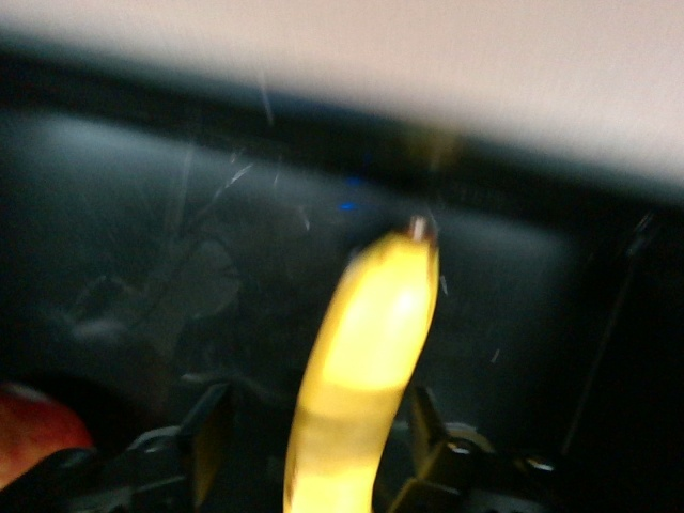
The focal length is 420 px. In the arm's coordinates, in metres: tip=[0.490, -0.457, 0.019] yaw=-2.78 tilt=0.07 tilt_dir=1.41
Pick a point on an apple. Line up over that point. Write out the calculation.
Apple: at (33, 438)
Spot straight below the gripper: (319, 417)
Error right in the image ≈ -0.107 m
Error up in the image ≈ 0.000 m
Image right, in the arm's axes = (cos(yaw), sin(yaw)) = (cos(-2.78), sin(-2.78)) = (-0.935, -0.354)
Image up, in the arm's axes = (-sin(yaw), cos(yaw)) = (0.354, -0.935)
Move = error right × image right + error up × image up = -0.107 × (-0.935, -0.354) + 0.000 × (0.354, -0.935) = (0.100, 0.038) m
Goal = tip + move = (0.490, -0.457) + (0.100, 0.038) = (0.590, -0.419) m
Distance to move = √(0.100² + 0.038²) = 0.107 m
Lined up already (within 0.02 m)? 0.107 ≥ 0.02, so no
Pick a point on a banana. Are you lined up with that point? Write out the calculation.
Banana: at (369, 375)
Spot straight below the gripper: (319, 417)
Error right in the image ≈ 0.019 m
Error up in the image ≈ 0.031 m
Image right, in the arm's axes = (cos(yaw), sin(yaw)) = (cos(-2.78), sin(-2.78)) = (-0.935, -0.354)
Image up, in the arm's axes = (-sin(yaw), cos(yaw)) = (0.354, -0.935)
Move = error right × image right + error up × image up = 0.019 × (-0.935, -0.354) + 0.031 × (0.354, -0.935) = (-0.007, -0.036) m
Goal = tip + move = (0.490, -0.457) + (-0.007, -0.036) = (0.483, -0.493) m
Distance to move = √((-0.007)² + (-0.036)²) = 0.037 m
Lined up (within 0.02 m)? 0.037 ≥ 0.02, so no
